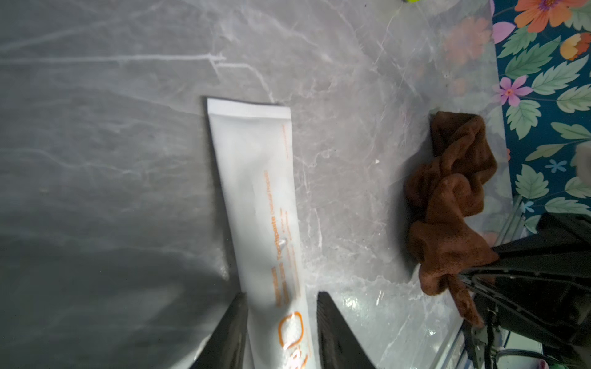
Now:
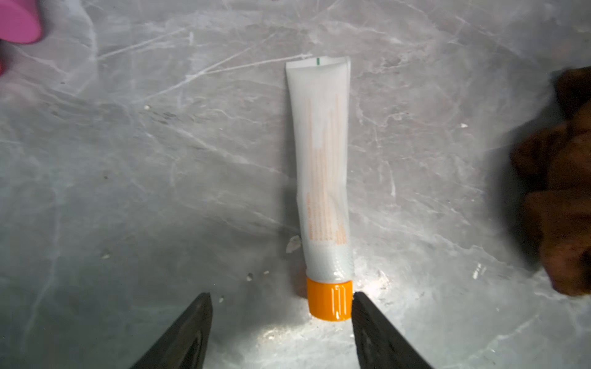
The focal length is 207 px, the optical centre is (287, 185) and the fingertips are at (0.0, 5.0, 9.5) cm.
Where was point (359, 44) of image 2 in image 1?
[287, 54]
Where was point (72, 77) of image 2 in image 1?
out of view
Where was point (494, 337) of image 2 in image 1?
[386, 347]
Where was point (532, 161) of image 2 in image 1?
[417, 196]
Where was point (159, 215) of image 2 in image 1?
out of view
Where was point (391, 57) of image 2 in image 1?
[322, 79]
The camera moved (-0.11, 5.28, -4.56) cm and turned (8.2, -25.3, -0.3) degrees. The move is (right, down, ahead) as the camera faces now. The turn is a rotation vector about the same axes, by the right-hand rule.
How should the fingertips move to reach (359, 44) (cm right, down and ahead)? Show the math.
In image 1: (287, 54)
Lens distortion: small, but non-square pixels can throw off triangulation
Estimated depth ≈ 17.8 cm
Right of the camera ≈ 6.2 cm
Down from the camera ≈ -11.4 cm
From the fingertips = (right, down, depth) − fingertips = (6.2, -11.4, 17.8) − (0.0, 5.0, 9.5) = (6.2, -16.4, 8.3) cm
Between the fingers? no
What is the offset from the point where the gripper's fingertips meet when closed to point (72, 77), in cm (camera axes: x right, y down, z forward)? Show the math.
In image 1: out of view, so can't triangulate
Estimated depth ≈ 14.2 cm
Right of the camera ≈ -14.8 cm
Down from the camera ≈ -7.0 cm
From the fingertips = (right, down, depth) − fingertips = (-14.8, -7.0, 14.2) − (0.0, 5.0, 9.5) = (-14.8, -12.0, 4.7) cm
Between the fingers? no
